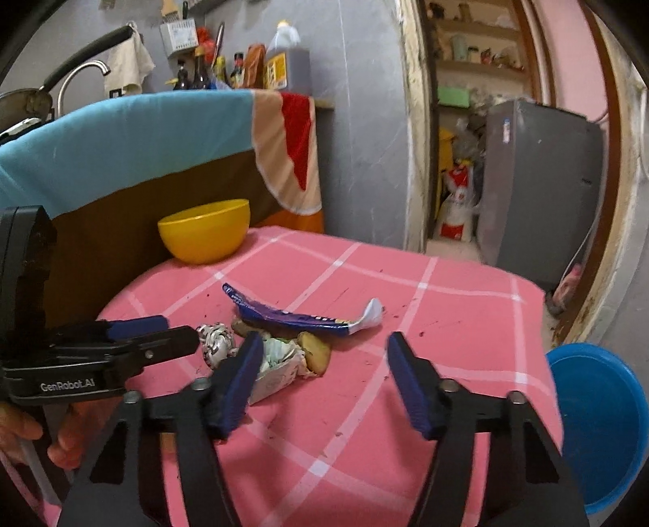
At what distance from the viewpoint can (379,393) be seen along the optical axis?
5.83 inches

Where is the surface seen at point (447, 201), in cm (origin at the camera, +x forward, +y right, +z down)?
(134.3, 76.6, -42.2)

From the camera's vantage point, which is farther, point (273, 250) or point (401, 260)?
point (273, 250)

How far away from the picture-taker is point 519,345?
143 millimetres

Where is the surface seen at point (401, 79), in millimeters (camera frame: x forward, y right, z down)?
(463, 198, -477)

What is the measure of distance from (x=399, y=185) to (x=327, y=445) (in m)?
0.64

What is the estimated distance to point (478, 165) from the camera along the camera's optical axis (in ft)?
3.91

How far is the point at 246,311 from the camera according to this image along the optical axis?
198 millimetres

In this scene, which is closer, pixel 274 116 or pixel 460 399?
pixel 460 399

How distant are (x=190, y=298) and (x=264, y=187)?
0.960 ft

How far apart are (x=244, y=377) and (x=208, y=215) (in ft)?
0.76

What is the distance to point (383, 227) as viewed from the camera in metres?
0.70

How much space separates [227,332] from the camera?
0.17 m

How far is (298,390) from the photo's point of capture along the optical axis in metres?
0.15

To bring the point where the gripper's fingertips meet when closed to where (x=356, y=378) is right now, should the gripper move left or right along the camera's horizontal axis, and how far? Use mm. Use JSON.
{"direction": "right", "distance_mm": 23}

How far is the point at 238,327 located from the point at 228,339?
4.1 centimetres

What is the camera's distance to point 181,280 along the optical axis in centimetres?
26.8

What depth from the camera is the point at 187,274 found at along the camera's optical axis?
27.9cm

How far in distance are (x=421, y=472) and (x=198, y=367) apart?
0.17 metres

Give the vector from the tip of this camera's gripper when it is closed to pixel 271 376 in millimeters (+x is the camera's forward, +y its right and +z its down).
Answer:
(8, -31, 27)

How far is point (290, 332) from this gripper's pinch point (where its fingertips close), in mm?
75

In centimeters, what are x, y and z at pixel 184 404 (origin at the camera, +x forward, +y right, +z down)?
(6.2, -4.4, 4.3)

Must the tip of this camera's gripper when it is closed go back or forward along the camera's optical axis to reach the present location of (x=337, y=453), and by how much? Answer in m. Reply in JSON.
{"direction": "back", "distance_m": 0.018}

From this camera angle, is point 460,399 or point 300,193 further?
point 300,193

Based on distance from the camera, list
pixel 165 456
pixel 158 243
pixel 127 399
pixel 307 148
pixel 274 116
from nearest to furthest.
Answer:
pixel 127 399 < pixel 165 456 < pixel 158 243 < pixel 274 116 < pixel 307 148

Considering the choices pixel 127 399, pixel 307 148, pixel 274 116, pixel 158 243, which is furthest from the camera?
pixel 307 148

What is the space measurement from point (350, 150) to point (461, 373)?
626mm
